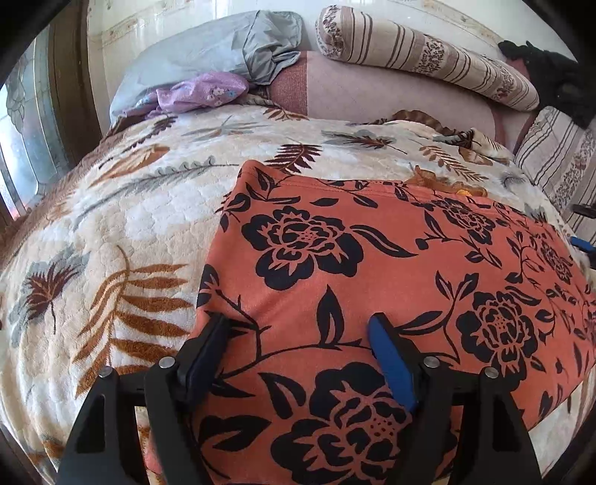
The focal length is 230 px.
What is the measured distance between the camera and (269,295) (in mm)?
115

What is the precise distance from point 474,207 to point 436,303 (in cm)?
17.4

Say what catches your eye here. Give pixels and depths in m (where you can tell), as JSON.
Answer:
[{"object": "pink cushion", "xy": [373, 93], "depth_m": 0.451}, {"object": "dark garment", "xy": [551, 75]}, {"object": "window", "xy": [22, 131]}, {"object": "cream leaf-print blanket", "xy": [123, 231], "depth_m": 0.177}, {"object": "purple cloth", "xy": [201, 91], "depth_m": 0.385}, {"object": "orange garment", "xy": [373, 269], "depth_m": 0.130}]

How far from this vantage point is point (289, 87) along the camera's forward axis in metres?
0.465

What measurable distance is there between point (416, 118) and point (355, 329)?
0.583 m

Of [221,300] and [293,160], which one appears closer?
[221,300]

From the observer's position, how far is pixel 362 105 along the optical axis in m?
0.470

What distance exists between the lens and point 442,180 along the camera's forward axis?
0.917 ft

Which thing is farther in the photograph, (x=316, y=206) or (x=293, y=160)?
(x=293, y=160)

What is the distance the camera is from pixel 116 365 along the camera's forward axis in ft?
0.300

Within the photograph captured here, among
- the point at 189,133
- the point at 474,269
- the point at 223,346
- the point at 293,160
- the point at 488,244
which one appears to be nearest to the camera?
the point at 223,346

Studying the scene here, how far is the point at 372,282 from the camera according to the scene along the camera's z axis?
0.406 feet

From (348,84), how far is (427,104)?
0.225m

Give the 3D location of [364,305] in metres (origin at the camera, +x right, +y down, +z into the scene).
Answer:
(0.036, 0.026, 0.115)

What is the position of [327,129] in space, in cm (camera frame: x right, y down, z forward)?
(6.1, -25.0, 40.1)

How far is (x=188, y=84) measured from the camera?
38.4cm

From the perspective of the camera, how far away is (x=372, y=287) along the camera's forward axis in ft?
0.400
